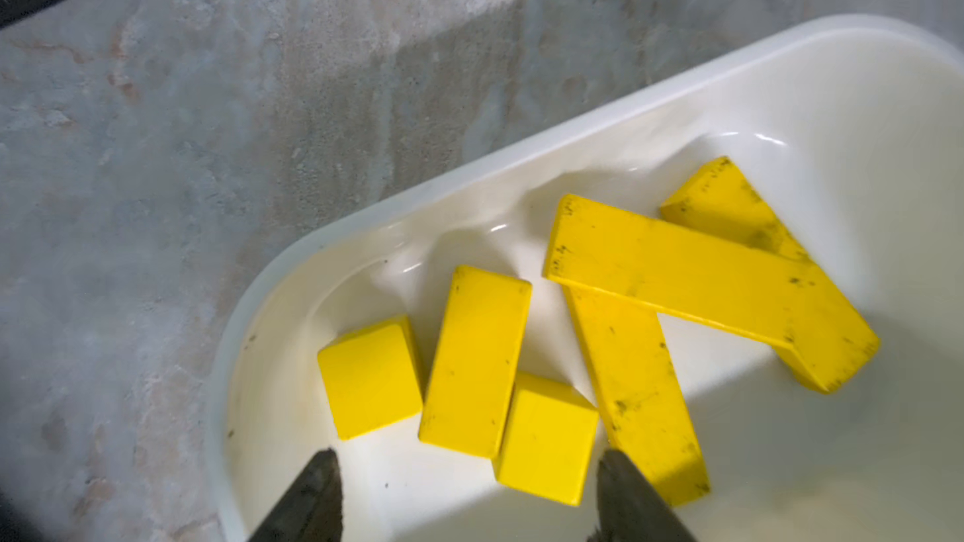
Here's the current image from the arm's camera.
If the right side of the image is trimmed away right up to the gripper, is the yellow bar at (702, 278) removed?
yes

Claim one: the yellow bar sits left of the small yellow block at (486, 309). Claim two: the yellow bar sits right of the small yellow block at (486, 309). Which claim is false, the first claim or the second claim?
the first claim

